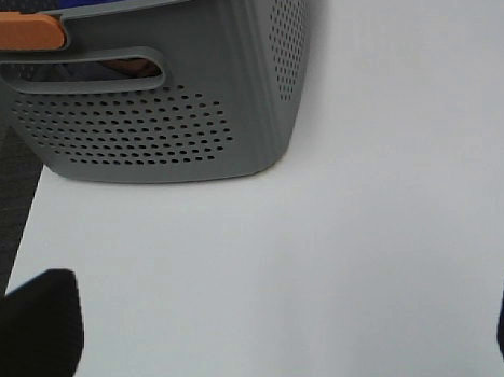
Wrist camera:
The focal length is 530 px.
**In the image from the wrist camera, what shift lines the gripper up on the orange strip seen at column 1, row 32?**
17.6cm to the left, 3.1cm up

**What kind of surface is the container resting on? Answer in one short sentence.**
It is resting on a plain white surface.

**Would the gripper still be short of the orange strip seen at column 1, row 32 after advancing 15cm in the direction it points?**
Yes

**Tell me how much farther the gripper must advance to line up with the grey perforated basket seen at column 164, row 124.**
29.0cm

**Relative to my gripper, is the grey perforated basket seen at column 164, row 124 on the left or the right?**
Left

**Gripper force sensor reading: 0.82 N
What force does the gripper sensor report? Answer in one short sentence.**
The gripper force sensor reports 0.82 N.

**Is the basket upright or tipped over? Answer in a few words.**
Upright

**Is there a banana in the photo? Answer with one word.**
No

